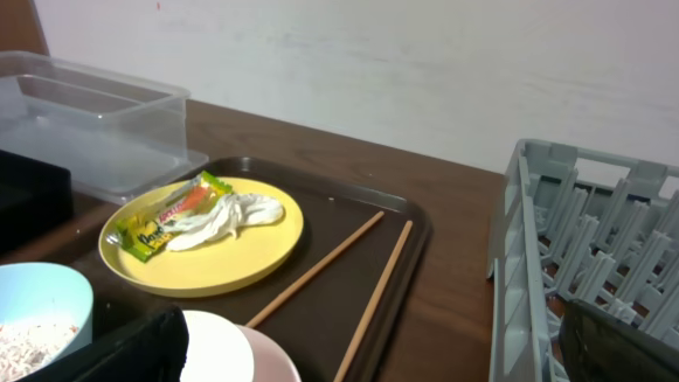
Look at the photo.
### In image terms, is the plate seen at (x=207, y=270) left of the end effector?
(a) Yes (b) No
(a) Yes

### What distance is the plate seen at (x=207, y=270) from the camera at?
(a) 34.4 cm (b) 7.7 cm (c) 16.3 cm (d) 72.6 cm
(a) 34.4 cm

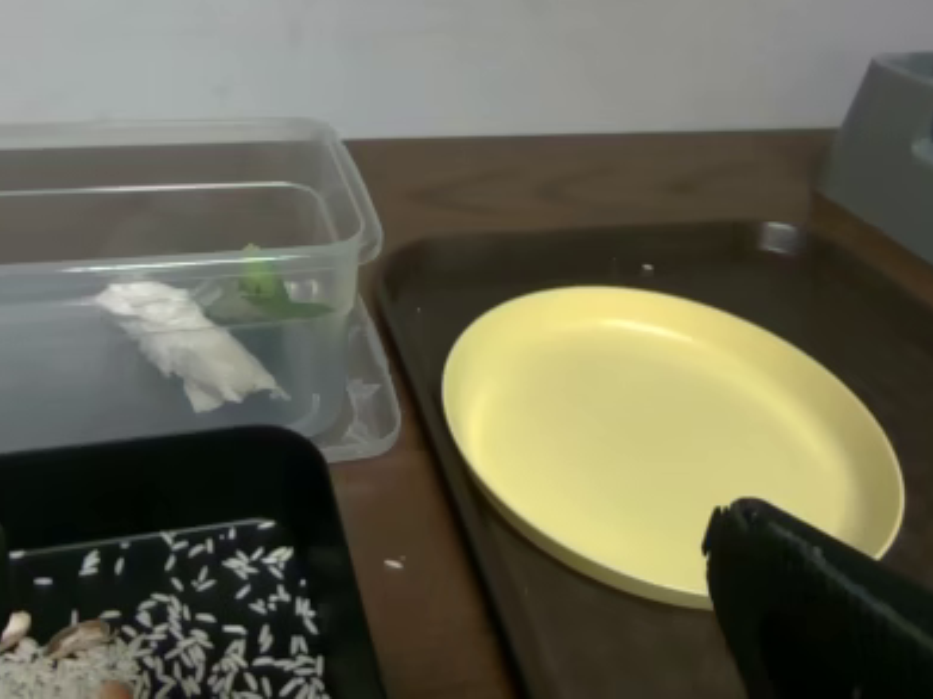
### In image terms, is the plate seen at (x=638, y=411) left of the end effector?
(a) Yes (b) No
(b) No

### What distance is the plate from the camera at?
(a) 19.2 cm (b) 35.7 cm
(b) 35.7 cm

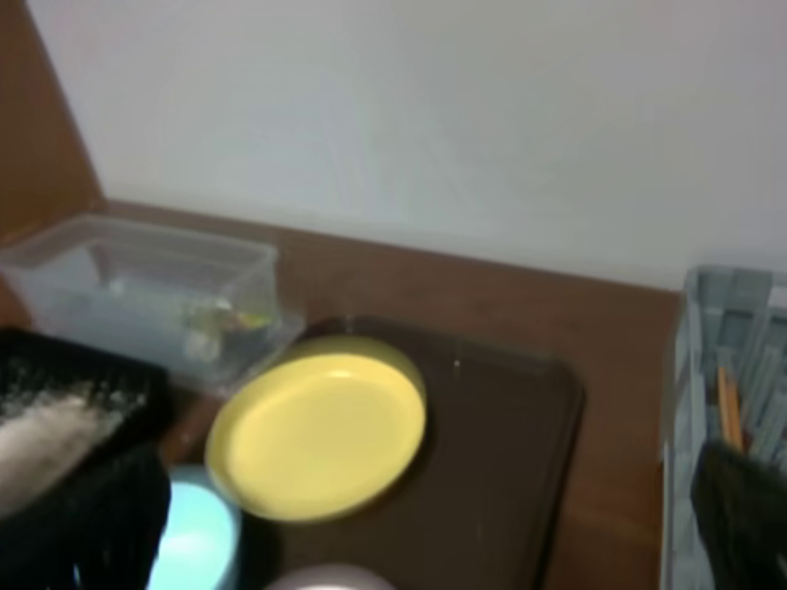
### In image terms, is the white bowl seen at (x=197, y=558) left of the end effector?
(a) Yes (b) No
(a) Yes

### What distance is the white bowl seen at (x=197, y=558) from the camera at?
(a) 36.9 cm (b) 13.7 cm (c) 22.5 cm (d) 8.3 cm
(a) 36.9 cm

